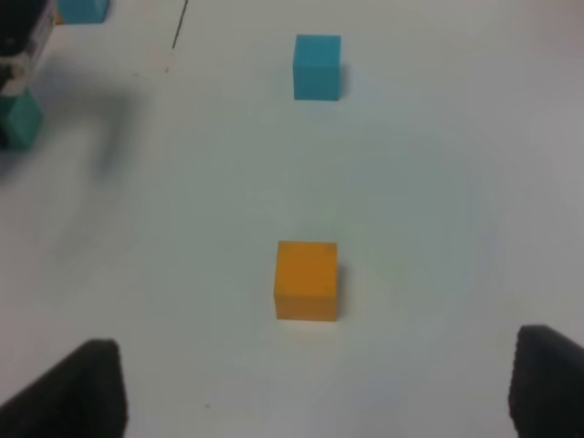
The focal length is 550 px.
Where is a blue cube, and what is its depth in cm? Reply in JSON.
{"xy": [317, 54], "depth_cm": 48.8}
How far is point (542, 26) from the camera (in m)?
0.566
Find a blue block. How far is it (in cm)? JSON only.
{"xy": [82, 17], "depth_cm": 57.5}
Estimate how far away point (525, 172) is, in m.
0.455
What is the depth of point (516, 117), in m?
0.492
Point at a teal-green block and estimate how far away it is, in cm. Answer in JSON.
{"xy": [21, 114], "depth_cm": 47.1}
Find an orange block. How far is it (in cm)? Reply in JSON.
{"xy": [305, 285], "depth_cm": 35.5}
